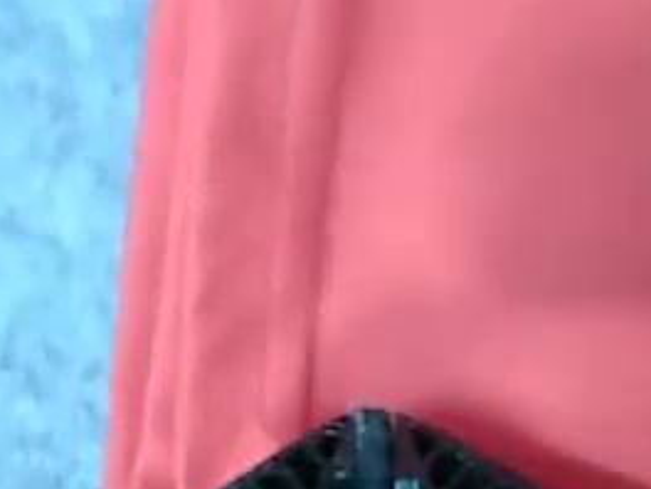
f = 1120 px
**Question:** What depth would a depth sensor at the camera report for the surface at x=546, y=366 (cm)?
**Answer:** Roughly 12.7 cm.

**Question:** dist the surface at x=136, y=100 to the surface at x=415, y=90 (cm)?
**Answer:** Roughly 3.6 cm.

**Question:** I'm checking: the surface at x=415, y=90 further than 6 cm from the camera? Yes or no?
**Answer:** Yes.

